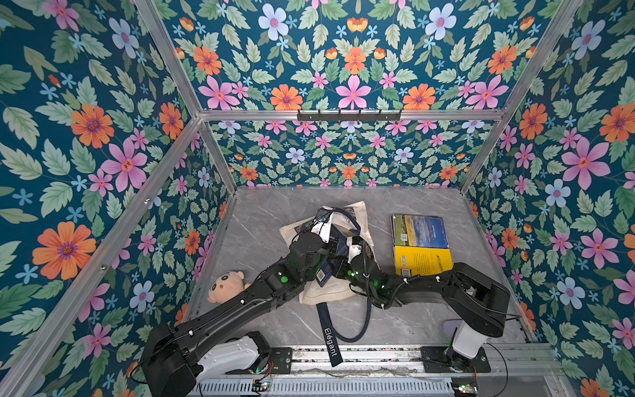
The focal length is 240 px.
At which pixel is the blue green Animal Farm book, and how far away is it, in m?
(407, 229), 0.994 m
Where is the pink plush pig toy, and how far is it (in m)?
(222, 289), 0.813 m
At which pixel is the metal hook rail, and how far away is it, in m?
(379, 117), 0.941 m
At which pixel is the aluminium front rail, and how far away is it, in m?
(492, 370), 0.736 m
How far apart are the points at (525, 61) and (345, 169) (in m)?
0.766
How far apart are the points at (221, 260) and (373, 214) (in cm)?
68.0
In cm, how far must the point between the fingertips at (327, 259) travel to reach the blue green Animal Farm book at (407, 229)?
36.7
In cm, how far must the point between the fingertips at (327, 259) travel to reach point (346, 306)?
18.4
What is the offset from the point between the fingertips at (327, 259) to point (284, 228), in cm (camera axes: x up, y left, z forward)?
10.5, 16.1, 5.4
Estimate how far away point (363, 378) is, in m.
0.722
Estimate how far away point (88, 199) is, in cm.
55.5
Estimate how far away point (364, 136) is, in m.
1.048
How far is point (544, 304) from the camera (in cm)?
80.4
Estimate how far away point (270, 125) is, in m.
0.999
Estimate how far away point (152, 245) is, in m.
0.751
